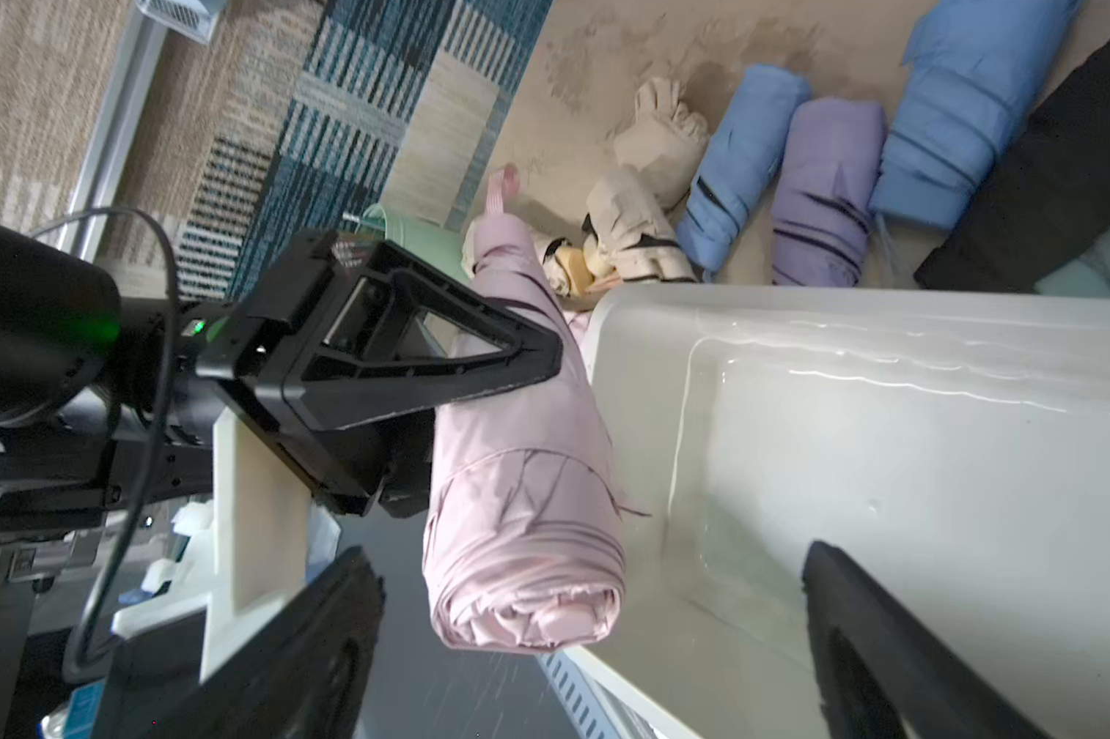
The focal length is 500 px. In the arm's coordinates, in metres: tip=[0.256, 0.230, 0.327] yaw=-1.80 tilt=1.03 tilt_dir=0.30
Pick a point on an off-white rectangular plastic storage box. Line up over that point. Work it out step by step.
Off-white rectangular plastic storage box: at (1039, 455)
Going straight down, the gripper lands at: (906, 529)
Gap right in the picture ≈ 0.072 m
Gap up in the picture ≈ 0.037 m
Picture right, in the arm's axes = (cos(yaw), sin(yaw)) = (cos(-1.80), sin(-1.80)) = (-0.227, -0.974)
Picture up, in the arm's axes = (-sin(yaw), cos(yaw)) = (0.974, -0.227)
Move = gap right × picture right + gap up × picture up = 0.072 × (-0.227, -0.974) + 0.037 × (0.974, -0.227) = (0.020, -0.079) m
Target = tip + move = (0.256, 0.230) + (0.020, -0.079) = (0.276, 0.151) m
Distance to move = √(0.020² + (-0.079)²) = 0.081 m
Lined up already (within 0.02 m)? 0.081 ≥ 0.02, so no
